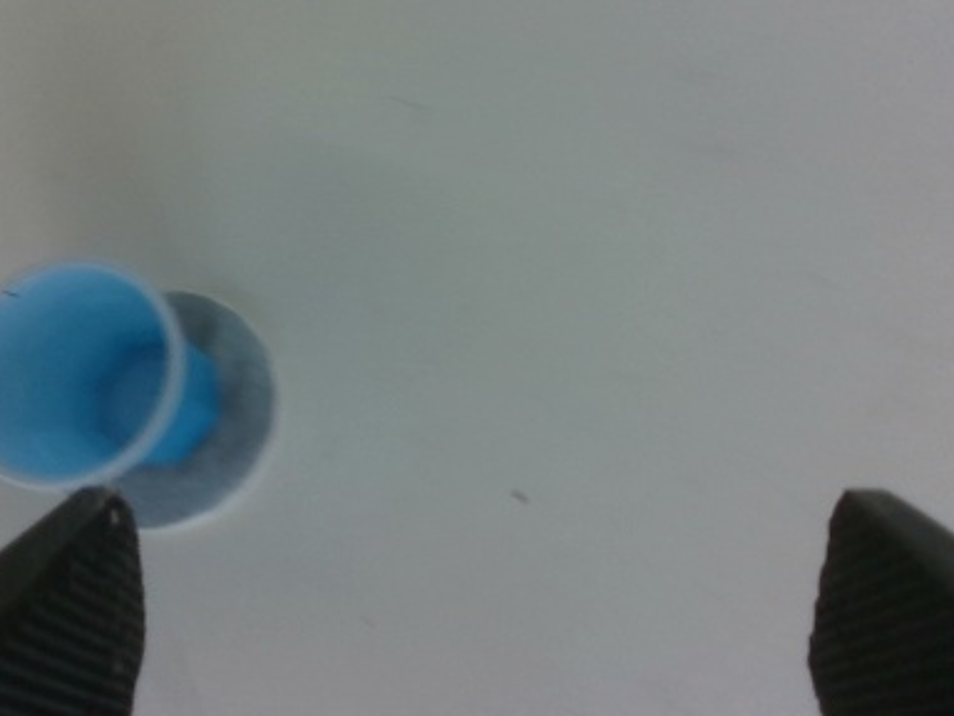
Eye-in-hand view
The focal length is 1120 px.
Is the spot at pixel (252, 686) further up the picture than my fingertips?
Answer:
no
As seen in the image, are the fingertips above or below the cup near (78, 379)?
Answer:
below
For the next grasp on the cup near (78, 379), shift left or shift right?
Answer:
left
